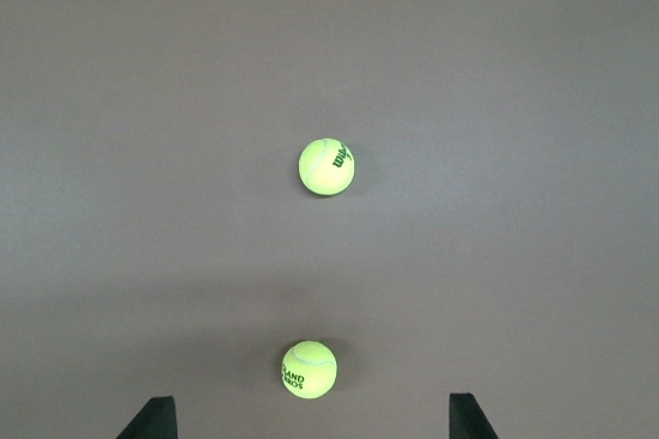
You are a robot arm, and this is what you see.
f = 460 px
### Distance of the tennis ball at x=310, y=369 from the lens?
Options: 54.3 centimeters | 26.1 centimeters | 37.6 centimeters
54.3 centimeters

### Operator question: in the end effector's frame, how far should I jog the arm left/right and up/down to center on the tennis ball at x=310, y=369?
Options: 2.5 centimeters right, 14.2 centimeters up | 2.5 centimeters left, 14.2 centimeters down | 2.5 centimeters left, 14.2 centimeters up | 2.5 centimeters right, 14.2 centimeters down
2.5 centimeters left, 14.2 centimeters down

